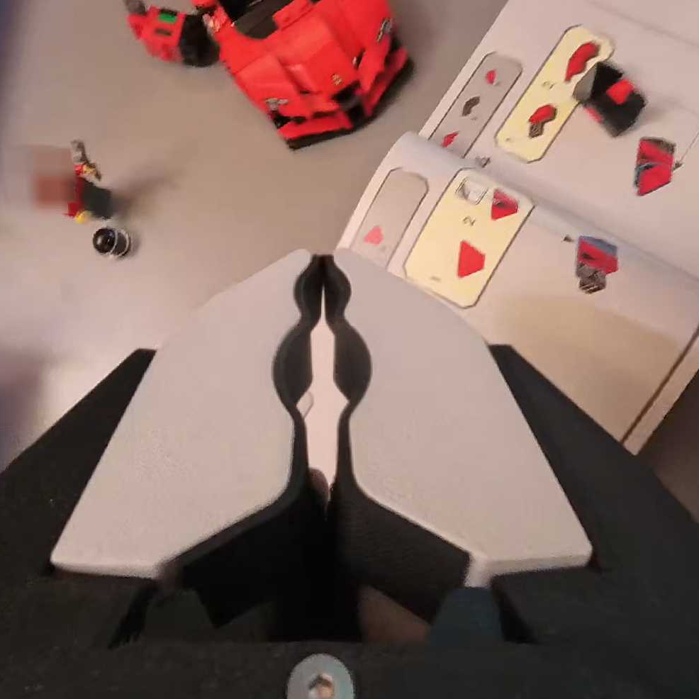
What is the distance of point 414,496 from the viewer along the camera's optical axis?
0.242ft

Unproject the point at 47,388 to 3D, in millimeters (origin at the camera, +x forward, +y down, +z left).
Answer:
(260, 17, 140)

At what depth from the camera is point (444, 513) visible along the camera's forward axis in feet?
0.236

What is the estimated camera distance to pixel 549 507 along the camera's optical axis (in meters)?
0.073

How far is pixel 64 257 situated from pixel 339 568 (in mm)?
186

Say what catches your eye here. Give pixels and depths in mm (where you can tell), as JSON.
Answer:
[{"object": "open instruction booklet", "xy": [673, 86], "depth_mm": 216}, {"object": "black helmet", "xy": [110, 240], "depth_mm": 250}, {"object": "minifigure", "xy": [88, 185]}]

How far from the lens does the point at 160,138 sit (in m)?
0.257

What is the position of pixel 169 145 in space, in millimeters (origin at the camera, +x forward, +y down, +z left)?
(256, -97, 85)

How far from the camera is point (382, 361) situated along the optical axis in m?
0.094

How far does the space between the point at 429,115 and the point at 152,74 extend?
0.447 ft

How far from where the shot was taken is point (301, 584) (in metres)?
0.228

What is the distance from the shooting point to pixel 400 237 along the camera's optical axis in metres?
0.212

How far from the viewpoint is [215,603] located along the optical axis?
7.2 cm
